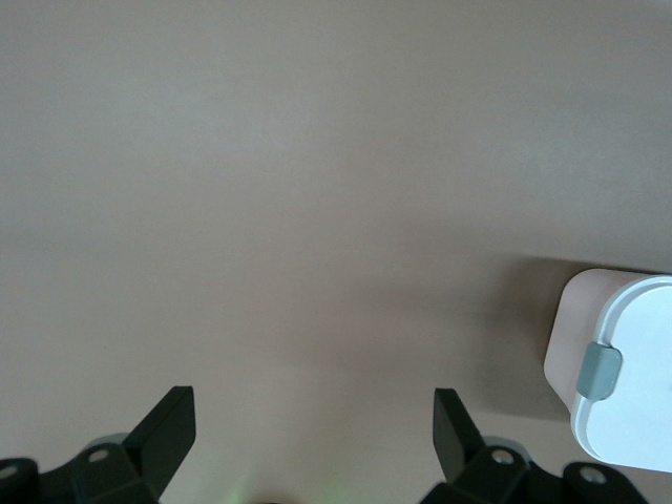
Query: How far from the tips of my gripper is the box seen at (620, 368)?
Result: 44.0 centimeters
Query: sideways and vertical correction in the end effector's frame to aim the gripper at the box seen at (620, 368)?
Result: right: 32.5 centimeters; down: 8.8 centimeters
